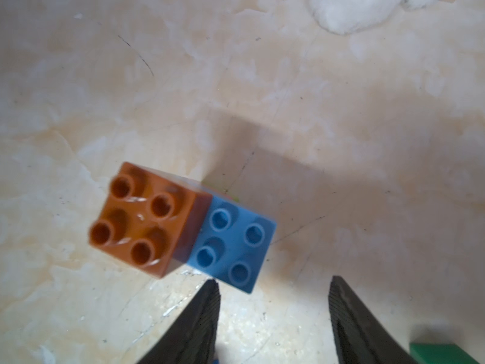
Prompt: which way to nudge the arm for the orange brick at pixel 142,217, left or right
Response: Left.

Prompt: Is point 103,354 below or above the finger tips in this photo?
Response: Below.

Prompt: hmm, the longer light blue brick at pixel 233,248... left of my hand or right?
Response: Left.

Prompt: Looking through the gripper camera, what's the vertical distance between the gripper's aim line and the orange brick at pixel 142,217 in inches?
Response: Up by 1.7 inches.

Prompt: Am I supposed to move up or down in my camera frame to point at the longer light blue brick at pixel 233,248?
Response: Up.

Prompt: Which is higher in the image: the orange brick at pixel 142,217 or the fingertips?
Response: The orange brick at pixel 142,217.

